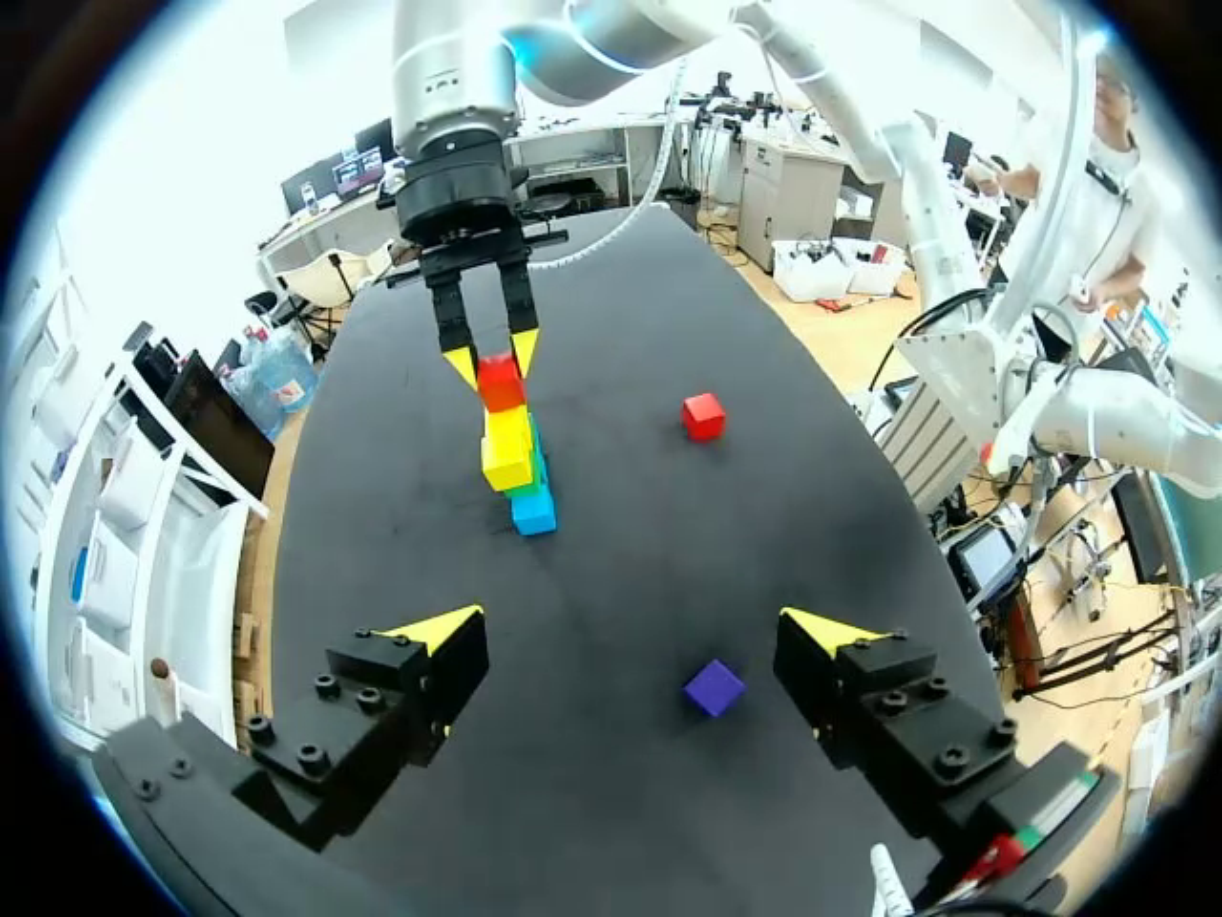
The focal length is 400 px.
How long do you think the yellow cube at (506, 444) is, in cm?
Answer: 6.0
